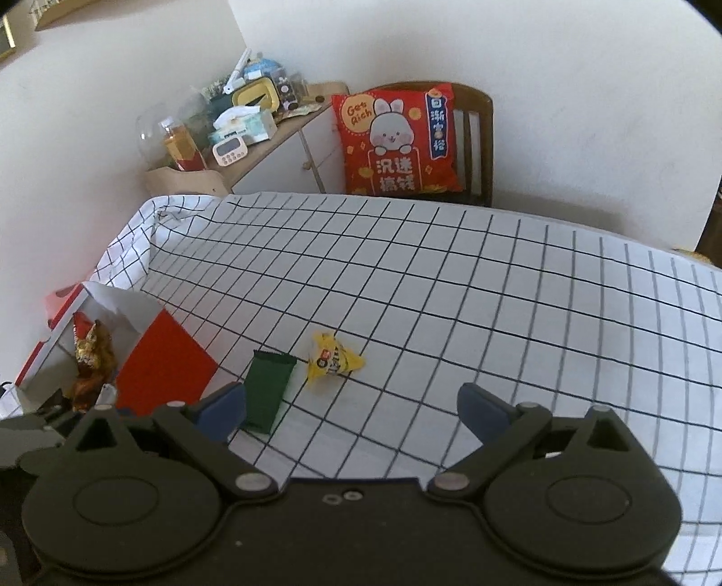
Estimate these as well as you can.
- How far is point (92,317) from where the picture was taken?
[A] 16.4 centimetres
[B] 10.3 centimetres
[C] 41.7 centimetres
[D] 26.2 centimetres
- C
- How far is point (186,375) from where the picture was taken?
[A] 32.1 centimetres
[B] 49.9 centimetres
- A
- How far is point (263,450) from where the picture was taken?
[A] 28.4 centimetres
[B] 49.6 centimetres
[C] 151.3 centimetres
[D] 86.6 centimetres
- A
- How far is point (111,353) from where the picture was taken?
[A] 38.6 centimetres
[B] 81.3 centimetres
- A
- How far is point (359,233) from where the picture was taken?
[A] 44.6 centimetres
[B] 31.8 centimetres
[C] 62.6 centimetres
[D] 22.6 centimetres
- A
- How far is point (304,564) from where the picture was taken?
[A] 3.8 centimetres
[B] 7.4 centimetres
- A
